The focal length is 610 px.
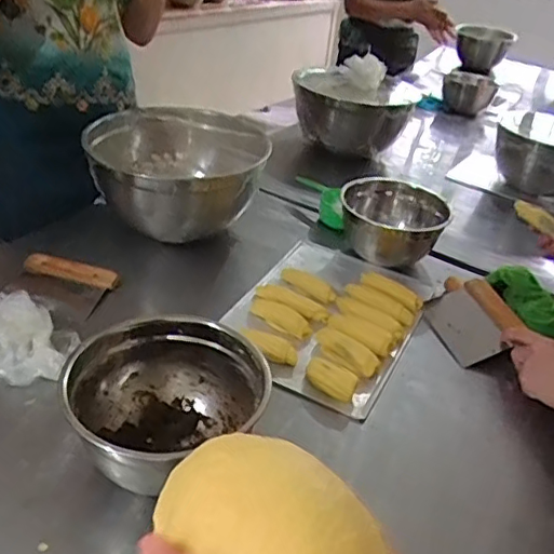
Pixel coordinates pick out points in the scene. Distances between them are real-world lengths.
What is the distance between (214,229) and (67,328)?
30.4 cm

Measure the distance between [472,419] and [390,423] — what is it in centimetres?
10.7

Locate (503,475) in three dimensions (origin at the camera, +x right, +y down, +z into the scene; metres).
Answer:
(0.263, 0.230, 0.712)

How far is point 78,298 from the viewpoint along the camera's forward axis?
904mm

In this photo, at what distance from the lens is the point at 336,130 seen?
138.2cm

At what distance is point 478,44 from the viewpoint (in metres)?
2.069

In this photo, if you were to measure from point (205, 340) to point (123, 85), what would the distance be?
680 mm

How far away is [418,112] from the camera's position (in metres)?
1.915

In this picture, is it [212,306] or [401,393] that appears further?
[212,306]

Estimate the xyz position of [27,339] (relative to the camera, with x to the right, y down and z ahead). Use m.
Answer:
(-0.319, 0.080, 0.781)

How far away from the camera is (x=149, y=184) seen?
0.942 m

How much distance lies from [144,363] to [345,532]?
0.529m

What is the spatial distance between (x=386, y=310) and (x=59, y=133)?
0.671 m

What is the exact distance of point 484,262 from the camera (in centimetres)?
124.9

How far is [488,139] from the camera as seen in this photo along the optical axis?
188.2 cm

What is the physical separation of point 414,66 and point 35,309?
1992 mm

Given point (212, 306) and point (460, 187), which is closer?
point (212, 306)

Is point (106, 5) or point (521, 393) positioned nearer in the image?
point (521, 393)

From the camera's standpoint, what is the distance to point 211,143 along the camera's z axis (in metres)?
1.084

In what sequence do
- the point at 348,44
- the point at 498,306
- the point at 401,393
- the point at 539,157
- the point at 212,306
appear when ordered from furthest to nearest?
the point at 348,44 → the point at 539,157 → the point at 212,306 → the point at 498,306 → the point at 401,393

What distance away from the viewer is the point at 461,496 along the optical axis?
2.265 ft

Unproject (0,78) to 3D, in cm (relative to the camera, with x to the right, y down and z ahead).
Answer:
(-46.2, -33.2, 102.9)

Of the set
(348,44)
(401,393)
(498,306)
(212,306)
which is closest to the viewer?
(401,393)
